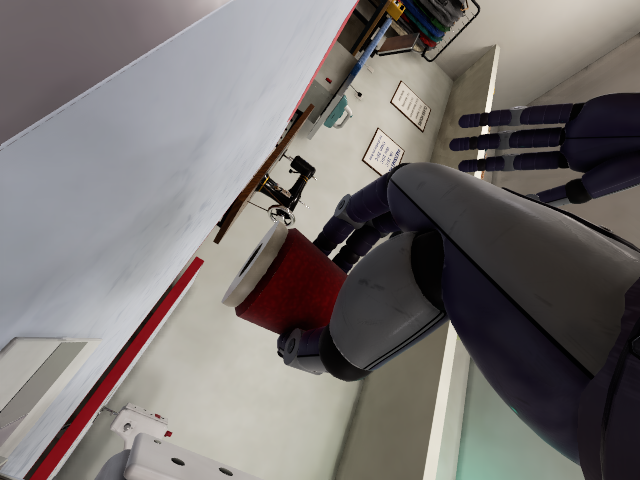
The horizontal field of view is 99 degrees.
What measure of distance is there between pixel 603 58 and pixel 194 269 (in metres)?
4.839

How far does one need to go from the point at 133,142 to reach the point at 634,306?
0.445 feet

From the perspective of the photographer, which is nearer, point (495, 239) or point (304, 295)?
point (495, 239)

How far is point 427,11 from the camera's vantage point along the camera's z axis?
3.082m

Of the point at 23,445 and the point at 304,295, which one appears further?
the point at 23,445

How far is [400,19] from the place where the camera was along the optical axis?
318.7cm

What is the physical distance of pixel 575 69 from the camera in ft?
11.085

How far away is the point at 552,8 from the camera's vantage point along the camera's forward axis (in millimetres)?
3055

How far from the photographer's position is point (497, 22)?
331.9 cm

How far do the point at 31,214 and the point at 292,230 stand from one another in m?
0.113

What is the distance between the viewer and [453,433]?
2101 millimetres

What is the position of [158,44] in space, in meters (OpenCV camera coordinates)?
(-0.046, -0.056, 0.079)

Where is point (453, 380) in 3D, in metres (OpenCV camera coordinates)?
(1.100, 1.158, 2.257)

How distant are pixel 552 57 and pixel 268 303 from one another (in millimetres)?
4898

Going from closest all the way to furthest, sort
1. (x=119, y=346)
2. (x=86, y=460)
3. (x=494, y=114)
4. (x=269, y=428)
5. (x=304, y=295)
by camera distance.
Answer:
(x=304, y=295), (x=494, y=114), (x=119, y=346), (x=86, y=460), (x=269, y=428)

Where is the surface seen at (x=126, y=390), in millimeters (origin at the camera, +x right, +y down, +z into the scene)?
(-939, 730, 1329)

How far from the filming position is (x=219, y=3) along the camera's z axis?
0.307ft

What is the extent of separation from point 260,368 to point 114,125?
177.8 cm

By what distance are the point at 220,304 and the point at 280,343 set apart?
5.325 ft

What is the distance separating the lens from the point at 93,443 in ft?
4.020

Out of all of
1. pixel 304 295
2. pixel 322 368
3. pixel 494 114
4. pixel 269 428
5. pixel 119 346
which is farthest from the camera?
pixel 269 428

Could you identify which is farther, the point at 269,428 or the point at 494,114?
the point at 269,428

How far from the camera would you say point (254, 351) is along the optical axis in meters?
1.653
